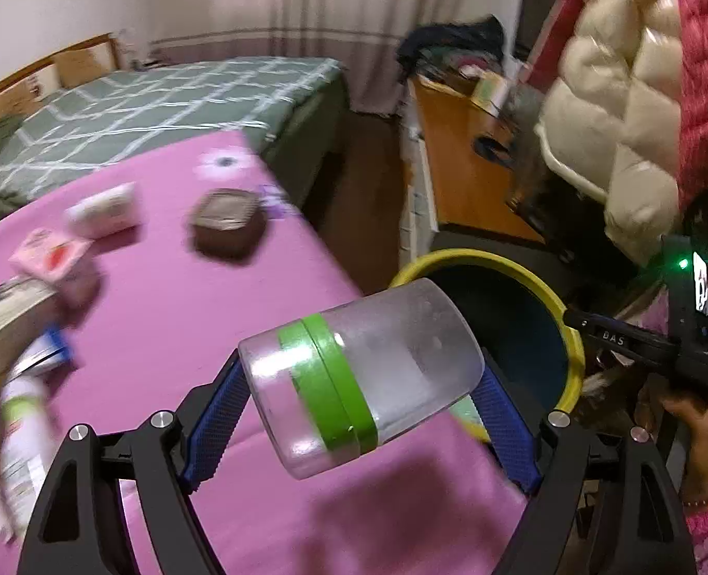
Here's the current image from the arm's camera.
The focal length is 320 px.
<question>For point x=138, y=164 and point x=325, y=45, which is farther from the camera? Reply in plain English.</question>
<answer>Probably point x=325, y=45.</answer>
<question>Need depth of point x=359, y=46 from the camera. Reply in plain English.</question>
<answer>Estimated at 217.4 cm.</answer>
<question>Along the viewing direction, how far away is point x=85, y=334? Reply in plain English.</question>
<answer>Maybe 19.5 cm.</answer>
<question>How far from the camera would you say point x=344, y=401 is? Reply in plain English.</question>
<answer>Close to 8.5 cm.</answer>
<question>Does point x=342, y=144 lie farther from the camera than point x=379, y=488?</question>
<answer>yes</answer>
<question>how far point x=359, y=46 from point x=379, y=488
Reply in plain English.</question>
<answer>I'd say 296.5 cm.</answer>
